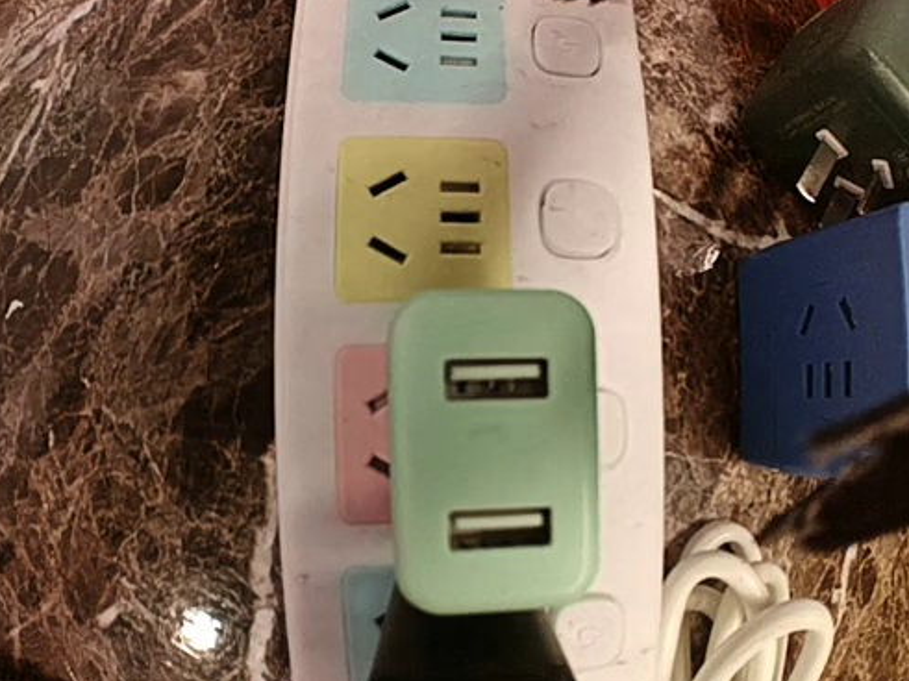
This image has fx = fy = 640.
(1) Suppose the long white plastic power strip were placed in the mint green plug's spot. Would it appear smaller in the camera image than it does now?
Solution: no
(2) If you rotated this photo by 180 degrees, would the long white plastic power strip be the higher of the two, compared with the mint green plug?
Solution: no
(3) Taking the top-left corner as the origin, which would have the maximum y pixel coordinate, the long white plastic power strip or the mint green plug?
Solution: the mint green plug
